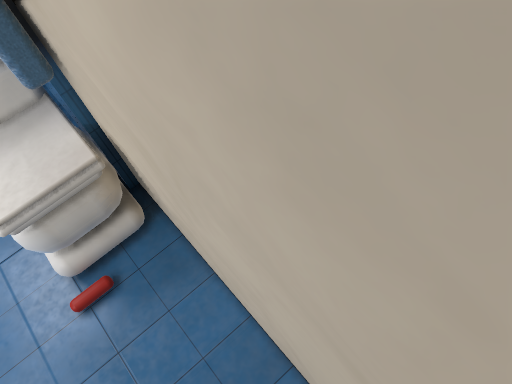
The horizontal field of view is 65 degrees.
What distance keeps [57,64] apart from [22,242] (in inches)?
27.16

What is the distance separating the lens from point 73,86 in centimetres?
146.4

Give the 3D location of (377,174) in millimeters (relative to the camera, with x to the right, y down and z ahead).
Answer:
(59, -8, 197)

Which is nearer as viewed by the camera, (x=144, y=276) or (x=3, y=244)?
(x=144, y=276)

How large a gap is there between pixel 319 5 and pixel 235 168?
25.5cm

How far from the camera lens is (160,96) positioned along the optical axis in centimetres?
46.1

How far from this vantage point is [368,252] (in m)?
0.267

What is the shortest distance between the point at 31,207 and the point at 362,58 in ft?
5.085

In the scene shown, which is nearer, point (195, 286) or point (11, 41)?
point (11, 41)

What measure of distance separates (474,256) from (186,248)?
1730mm

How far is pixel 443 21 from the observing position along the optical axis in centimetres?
11.6

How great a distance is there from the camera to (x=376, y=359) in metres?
0.436

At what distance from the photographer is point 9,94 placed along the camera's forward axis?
1.615m

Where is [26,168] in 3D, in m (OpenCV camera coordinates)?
(-0.858, -0.088, 1.517)

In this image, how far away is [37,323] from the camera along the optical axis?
174.9cm

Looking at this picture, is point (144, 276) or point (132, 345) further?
point (144, 276)

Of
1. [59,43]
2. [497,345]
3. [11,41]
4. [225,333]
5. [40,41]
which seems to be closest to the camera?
[497,345]

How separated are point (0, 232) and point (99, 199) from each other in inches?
13.90

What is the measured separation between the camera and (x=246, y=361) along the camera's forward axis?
1.555 m

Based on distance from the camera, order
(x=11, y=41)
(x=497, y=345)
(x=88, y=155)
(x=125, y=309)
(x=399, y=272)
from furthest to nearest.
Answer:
1. (x=125, y=309)
2. (x=88, y=155)
3. (x=11, y=41)
4. (x=399, y=272)
5. (x=497, y=345)

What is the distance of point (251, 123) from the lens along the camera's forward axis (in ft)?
0.943

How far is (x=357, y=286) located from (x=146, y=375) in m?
1.490

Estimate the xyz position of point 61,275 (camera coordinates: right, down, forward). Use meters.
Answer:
(-0.849, 0.365, 1.771)
